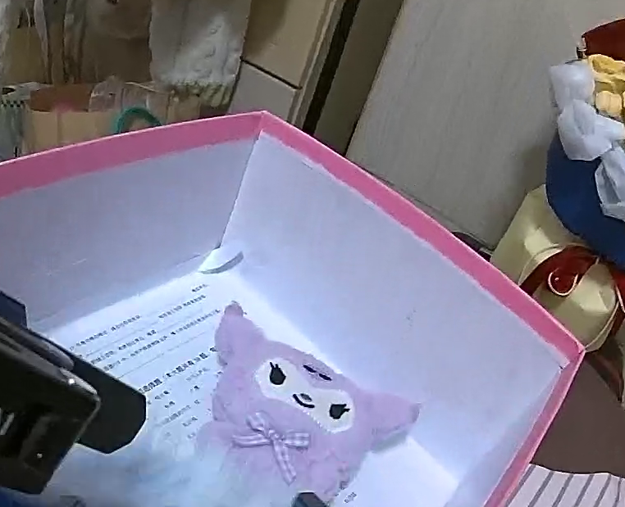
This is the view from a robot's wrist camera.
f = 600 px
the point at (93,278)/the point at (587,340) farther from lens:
the point at (587,340)
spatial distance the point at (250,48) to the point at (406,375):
99.7 cm
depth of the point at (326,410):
26.7 cm
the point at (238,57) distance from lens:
117.5 cm
